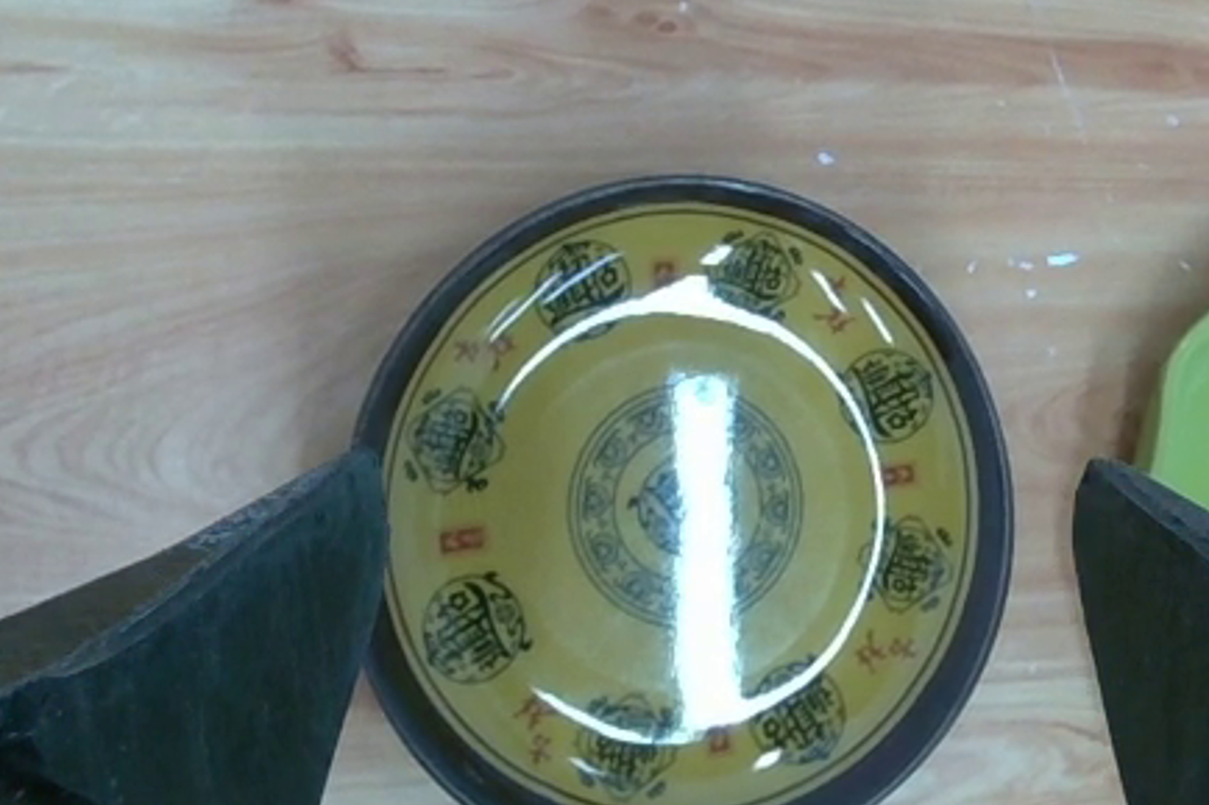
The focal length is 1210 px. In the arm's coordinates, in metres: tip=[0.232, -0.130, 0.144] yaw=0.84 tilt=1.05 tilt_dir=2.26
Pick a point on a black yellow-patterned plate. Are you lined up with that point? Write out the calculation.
Black yellow-patterned plate: at (681, 424)
Spot straight below the gripper: (582, 496)
Error right in the image ~ 0.022 m
Error up in the image ~ 0.017 m
Image right, in the arm's axes = (cos(yaw), sin(yaw)) = (cos(0.84), sin(0.84)) = (0.667, 0.745)
Image up, in the arm's axes = (-sin(yaw), cos(yaw)) = (-0.745, 0.667)
Move = error right * image right + error up * image up = 0.022 * (0.667, 0.745) + 0.017 * (-0.745, 0.667) = (0.002, 0.028) m
Target = tip + move = (0.232, -0.130) + (0.002, 0.028) = (0.234, -0.102) m
Length of the move = sqrt(0.002**2 + 0.028**2) = 0.028 m
Lined up (within 0.02 m)? 0.028 >= 0.02, so no
